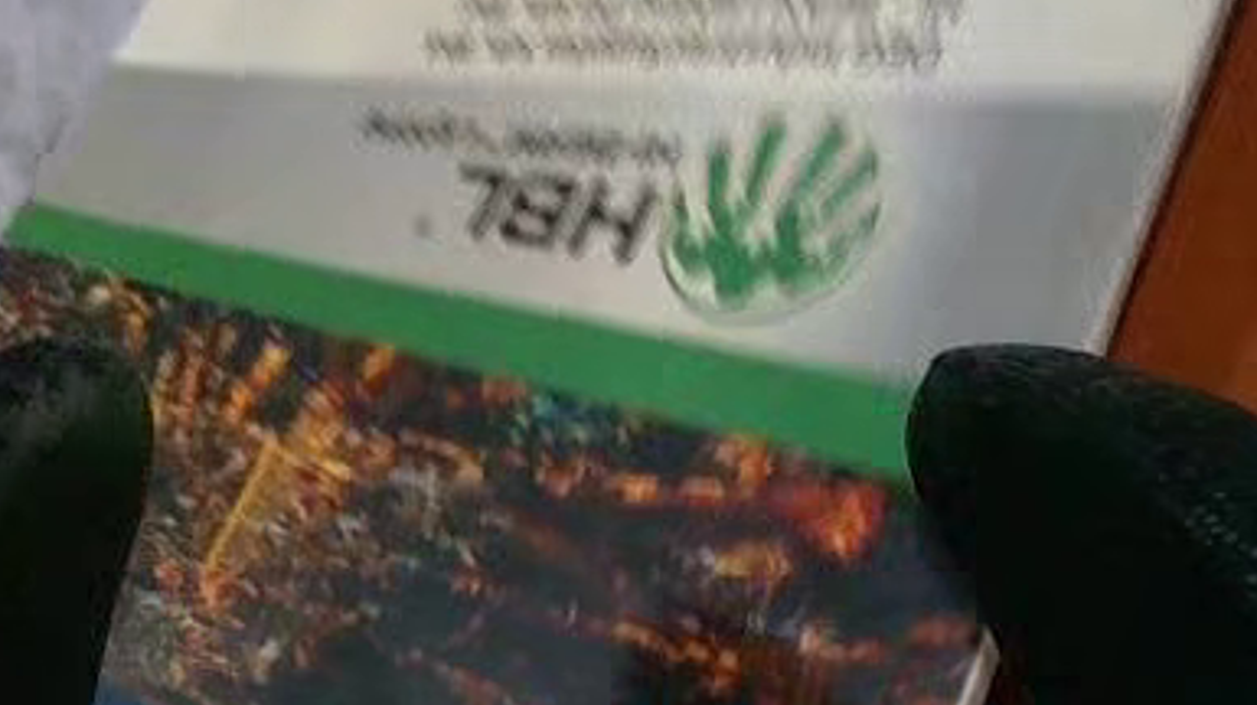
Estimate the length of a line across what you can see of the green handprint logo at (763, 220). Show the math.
Physical span ≈ 2.5 cm
Endpoints: (667, 266), (876, 168)
Span in pixels = √((876 − 667)² + (266 − 168)²) = 231 px
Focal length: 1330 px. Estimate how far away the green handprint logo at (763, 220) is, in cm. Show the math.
Depth = focal length × physical span / span in pixels = 1330 × 2.5 / 231 = 14.4 cm
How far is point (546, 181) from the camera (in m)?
0.169
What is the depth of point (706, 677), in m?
0.124
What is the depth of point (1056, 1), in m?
0.131
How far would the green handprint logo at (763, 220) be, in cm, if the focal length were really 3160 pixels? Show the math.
Depth = focal length × physical span / span in pixels = 3160 × 2.5 / 231 = 34.2 cm
